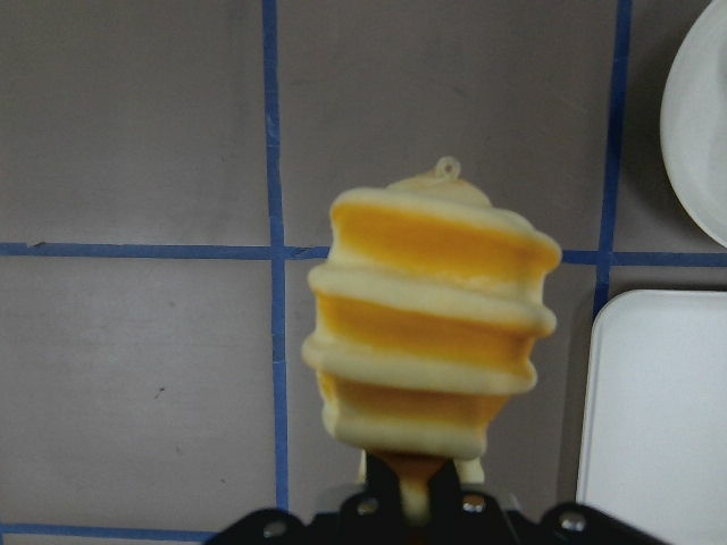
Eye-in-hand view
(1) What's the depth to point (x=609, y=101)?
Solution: Approximately 35.9 centimeters.
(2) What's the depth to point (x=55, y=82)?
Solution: Approximately 37.3 centimeters.
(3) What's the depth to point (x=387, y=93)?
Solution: Approximately 36.5 centimeters.
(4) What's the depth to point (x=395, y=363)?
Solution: Approximately 12.1 centimeters.
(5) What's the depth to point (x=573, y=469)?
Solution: Approximately 41.0 centimeters.
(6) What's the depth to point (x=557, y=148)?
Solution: Approximately 36.7 centimeters.
